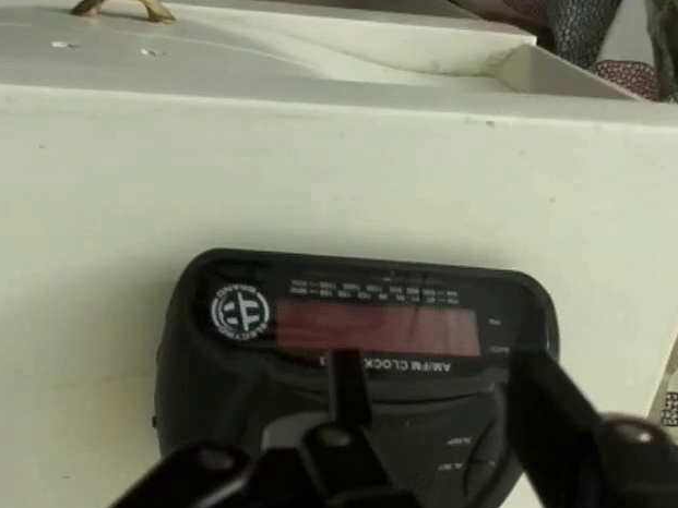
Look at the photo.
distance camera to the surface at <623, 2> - 53.1 centimeters.
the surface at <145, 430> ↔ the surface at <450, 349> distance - 12.0 centimeters.
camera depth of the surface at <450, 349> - 26.1 centimeters.
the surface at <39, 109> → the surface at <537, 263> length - 17.7 centimeters.
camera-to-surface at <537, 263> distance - 29.4 centimeters.
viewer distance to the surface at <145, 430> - 29.6 centimeters.
